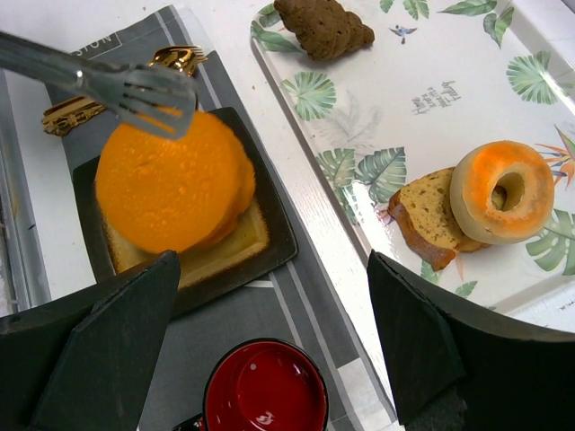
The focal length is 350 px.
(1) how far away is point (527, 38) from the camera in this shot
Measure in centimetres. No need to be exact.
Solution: 42 cm
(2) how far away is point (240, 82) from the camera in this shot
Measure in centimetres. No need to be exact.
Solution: 43 cm
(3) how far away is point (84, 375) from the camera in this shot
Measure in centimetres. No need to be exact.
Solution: 8 cm
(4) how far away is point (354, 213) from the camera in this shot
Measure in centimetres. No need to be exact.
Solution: 37 cm
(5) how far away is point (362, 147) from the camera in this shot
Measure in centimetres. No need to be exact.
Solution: 39 cm
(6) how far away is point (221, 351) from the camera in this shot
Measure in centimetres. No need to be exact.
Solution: 33 cm
